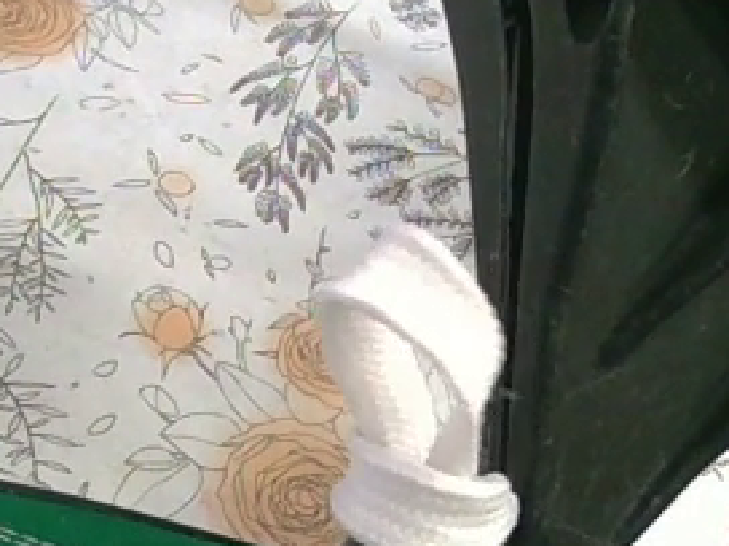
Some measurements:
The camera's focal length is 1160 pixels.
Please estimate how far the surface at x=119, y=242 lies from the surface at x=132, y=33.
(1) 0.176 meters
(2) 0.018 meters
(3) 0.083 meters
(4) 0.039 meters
3

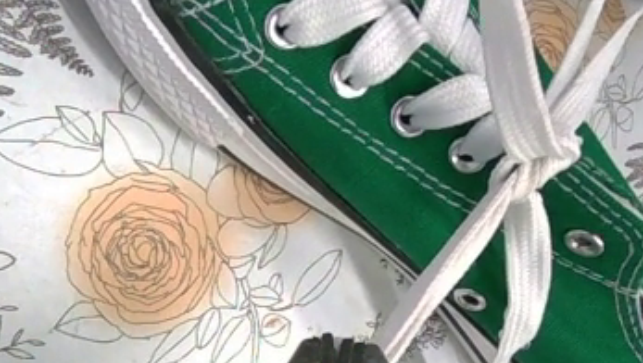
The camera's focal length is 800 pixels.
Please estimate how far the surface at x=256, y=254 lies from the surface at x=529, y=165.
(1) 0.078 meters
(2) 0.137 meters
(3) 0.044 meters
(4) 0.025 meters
1

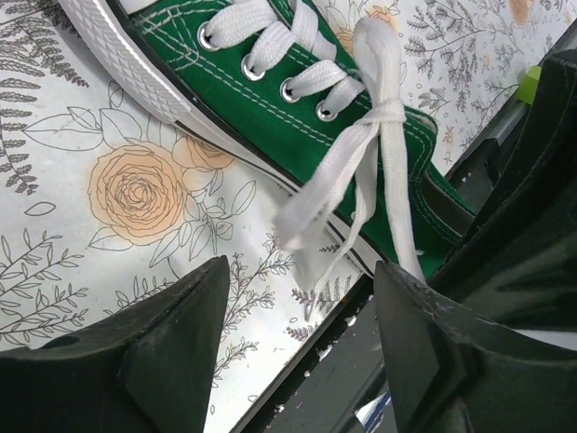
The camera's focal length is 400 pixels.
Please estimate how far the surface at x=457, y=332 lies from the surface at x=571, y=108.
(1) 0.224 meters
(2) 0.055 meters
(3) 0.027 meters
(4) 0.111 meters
4

